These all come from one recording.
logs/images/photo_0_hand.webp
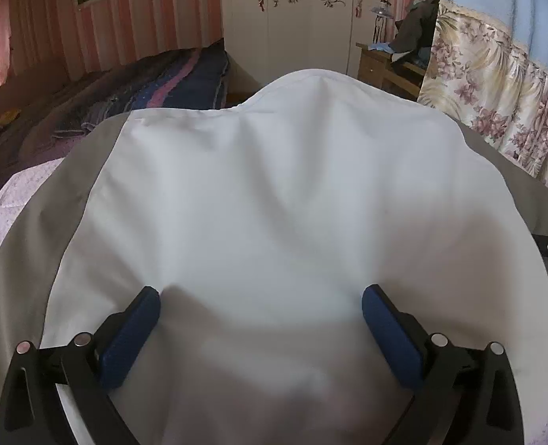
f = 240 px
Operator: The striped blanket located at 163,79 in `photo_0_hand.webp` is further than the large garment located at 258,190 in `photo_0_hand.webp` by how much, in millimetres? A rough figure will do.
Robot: 1018
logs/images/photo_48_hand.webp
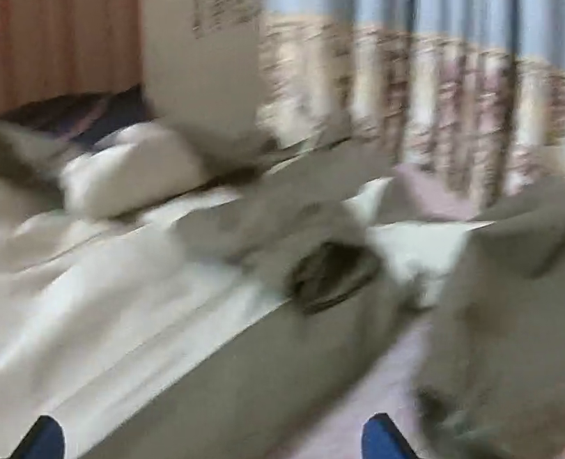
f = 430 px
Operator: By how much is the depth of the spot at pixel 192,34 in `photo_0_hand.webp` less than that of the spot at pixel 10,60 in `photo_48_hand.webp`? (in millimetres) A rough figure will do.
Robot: 707
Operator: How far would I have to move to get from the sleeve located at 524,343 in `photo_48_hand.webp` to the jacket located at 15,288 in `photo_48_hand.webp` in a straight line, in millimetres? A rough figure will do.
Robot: 337
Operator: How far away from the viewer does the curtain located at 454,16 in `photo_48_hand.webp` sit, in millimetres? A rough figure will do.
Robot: 622
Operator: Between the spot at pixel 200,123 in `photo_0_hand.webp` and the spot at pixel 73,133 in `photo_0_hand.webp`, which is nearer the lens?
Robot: spot at pixel 200,123 in `photo_0_hand.webp`
